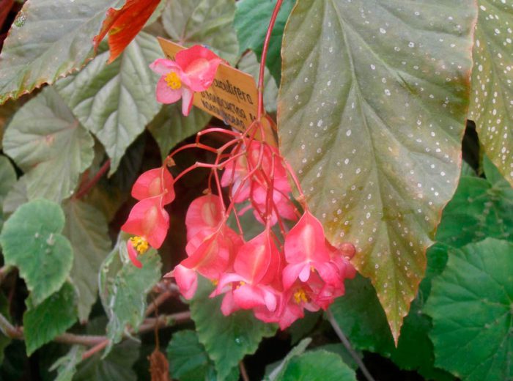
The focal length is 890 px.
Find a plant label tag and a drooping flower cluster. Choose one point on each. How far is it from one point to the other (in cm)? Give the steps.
Plant label tag: pixel (224, 92), depth ~ 52.9 cm
Drooping flower cluster: pixel (223, 244), depth ~ 48.3 cm
Gap across the image ~ 8.8 cm
Depth gap = 52.9 - 48.3 = 4.6 cm
Straight-line distance = sqrt(gap across the image**2 + depth gap**2) = sqrt(8.8**2 + 4.6**2) = 9.9 cm
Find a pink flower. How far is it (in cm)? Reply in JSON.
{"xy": [185, 75], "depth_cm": 48.9}
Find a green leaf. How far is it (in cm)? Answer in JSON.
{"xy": [115, 95], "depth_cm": 68.9}
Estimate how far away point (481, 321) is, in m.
0.576
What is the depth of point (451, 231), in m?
0.630
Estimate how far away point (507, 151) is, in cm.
49.0
